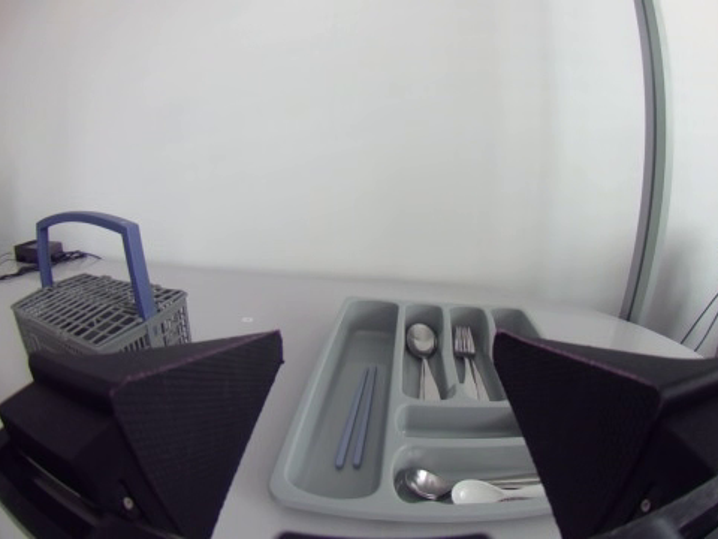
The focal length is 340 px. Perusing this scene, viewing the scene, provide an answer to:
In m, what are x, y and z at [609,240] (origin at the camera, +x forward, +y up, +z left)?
(0.744, 0.072, -0.680)

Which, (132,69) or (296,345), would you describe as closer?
(296,345)

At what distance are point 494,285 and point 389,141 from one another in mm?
437

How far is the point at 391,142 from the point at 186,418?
75.8cm

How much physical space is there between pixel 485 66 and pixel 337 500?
85.0 cm

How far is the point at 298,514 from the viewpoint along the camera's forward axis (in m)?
0.22

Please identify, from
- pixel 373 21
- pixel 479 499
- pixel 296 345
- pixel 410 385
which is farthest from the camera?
pixel 373 21

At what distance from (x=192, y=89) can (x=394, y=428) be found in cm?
90.2

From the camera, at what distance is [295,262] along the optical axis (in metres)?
0.84

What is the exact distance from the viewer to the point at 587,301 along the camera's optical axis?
797mm

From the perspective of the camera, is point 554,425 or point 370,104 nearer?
point 554,425

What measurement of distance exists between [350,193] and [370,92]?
24.5 centimetres

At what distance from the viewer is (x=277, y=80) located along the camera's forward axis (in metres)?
0.72

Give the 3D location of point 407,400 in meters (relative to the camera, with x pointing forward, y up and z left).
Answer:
(0.303, -0.124, -0.044)

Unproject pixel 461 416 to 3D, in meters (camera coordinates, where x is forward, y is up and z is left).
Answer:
(0.293, -0.142, -0.094)

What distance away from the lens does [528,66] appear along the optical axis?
64.6 cm

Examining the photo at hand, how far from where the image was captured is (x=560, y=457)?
60 millimetres

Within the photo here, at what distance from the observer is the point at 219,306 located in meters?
0.62

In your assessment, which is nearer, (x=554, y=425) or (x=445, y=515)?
(x=554, y=425)

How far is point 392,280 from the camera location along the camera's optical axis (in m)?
0.82

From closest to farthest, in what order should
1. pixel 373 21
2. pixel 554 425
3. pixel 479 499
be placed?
pixel 554 425 < pixel 479 499 < pixel 373 21

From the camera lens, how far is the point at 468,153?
0.73m

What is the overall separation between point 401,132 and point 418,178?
0.12 m
